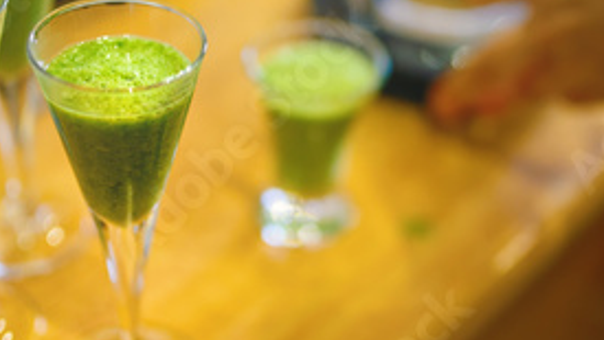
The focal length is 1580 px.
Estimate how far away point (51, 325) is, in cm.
57.1
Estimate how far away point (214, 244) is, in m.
0.61
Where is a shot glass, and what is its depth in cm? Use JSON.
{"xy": [312, 121], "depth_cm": 60.4}
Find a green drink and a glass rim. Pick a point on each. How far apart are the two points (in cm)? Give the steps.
Green drink: pixel (121, 187), depth ≈ 50.7 cm
Glass rim: pixel (106, 3), depth ≈ 50.6 cm
Offset in the image plane ≈ 5.9 cm
Depth offset = 50.7 − 50.6 = 0.1 cm
Total distance = √(offset in the image plane² + depth offset²) = √(5.9² + 0.1²) = 5.9 cm
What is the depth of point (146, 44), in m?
0.51
